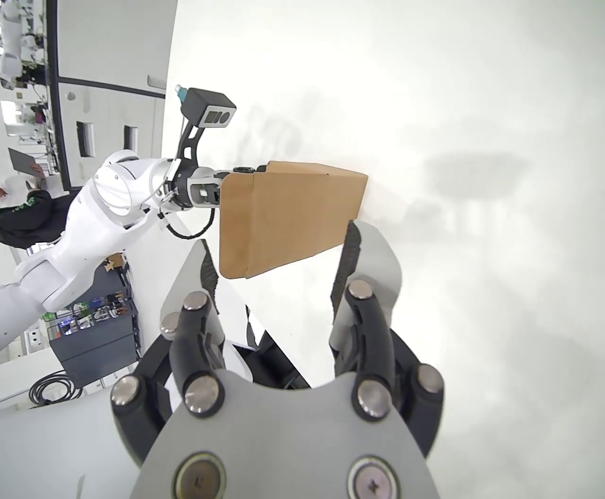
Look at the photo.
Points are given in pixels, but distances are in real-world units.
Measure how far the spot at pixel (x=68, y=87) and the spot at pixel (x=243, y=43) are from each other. The segment joining the spot at pixel (x=68, y=87) and the spot at pixel (x=243, y=43) has a length of 643 mm.
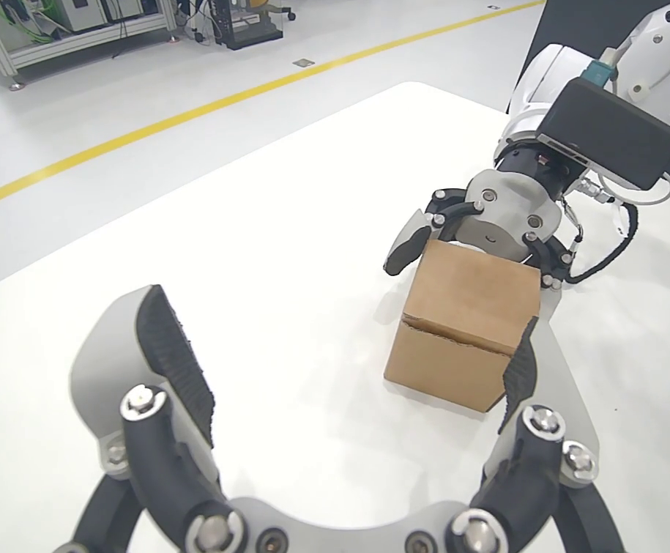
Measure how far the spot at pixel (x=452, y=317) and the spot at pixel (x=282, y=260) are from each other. The segment joining the spot at pixel (x=452, y=317) and the spot at pixel (x=282, y=260) has a length of 197 mm.
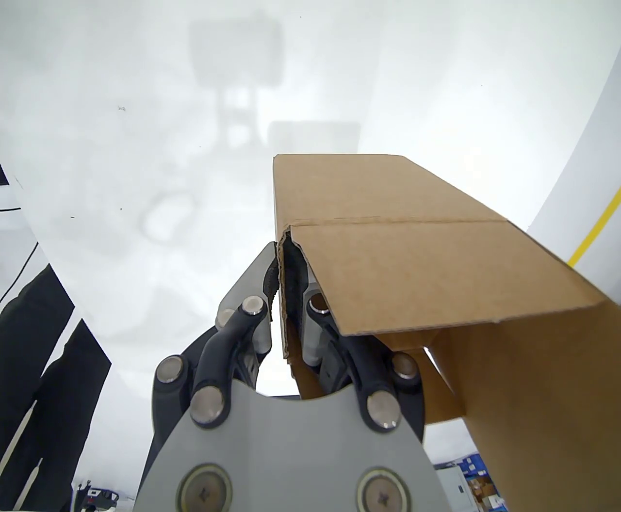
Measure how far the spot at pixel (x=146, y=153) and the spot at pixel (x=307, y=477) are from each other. The segment joining the spot at pixel (x=146, y=153) and the spot at pixel (x=307, y=477) has a length of 250 mm.
